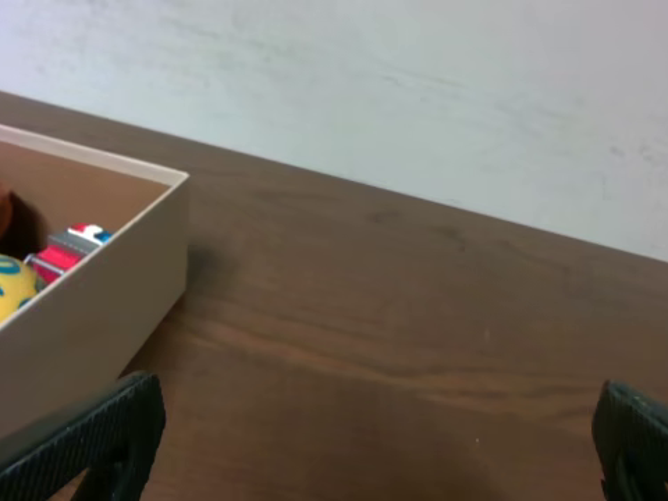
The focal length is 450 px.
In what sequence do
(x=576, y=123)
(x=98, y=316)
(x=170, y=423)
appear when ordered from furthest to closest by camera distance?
(x=576, y=123) > (x=170, y=423) > (x=98, y=316)

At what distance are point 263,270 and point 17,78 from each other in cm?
47.5

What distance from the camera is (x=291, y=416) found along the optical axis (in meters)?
0.287

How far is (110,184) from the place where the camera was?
0.324 meters

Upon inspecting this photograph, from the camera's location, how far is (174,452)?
0.256 m

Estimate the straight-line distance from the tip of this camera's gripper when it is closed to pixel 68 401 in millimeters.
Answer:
209

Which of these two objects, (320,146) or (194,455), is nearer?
(194,455)

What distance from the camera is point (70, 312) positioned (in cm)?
22.2

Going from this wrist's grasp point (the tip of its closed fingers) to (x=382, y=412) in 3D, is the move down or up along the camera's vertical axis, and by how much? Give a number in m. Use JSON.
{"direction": "down", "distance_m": 0.074}

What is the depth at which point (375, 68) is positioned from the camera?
539mm

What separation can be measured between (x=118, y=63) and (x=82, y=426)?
617mm

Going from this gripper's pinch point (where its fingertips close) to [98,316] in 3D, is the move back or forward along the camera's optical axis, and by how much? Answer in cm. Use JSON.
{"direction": "forward", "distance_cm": 15.4}

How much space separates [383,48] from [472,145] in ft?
0.541

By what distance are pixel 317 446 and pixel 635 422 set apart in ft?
0.738

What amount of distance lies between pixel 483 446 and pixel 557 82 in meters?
0.437

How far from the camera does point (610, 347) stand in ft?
1.332

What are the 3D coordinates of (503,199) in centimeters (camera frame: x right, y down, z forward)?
(23.2, -7.0, 60.1)

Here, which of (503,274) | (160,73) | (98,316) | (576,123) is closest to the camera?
(98,316)

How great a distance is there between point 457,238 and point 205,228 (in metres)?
0.287

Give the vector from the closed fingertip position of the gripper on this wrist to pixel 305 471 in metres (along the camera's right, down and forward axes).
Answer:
(-0.024, 0.091, 0.163)

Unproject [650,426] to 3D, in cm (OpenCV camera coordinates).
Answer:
(5.3, 2.9, 7.0)

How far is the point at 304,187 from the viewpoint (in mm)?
570

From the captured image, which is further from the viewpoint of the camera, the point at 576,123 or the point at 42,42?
the point at 42,42

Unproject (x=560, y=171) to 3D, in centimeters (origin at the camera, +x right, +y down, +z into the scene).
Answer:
(29.9, -10.4, 57.0)

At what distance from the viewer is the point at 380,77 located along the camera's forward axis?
1.782 ft

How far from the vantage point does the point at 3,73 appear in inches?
24.51

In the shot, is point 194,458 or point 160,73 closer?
point 194,458
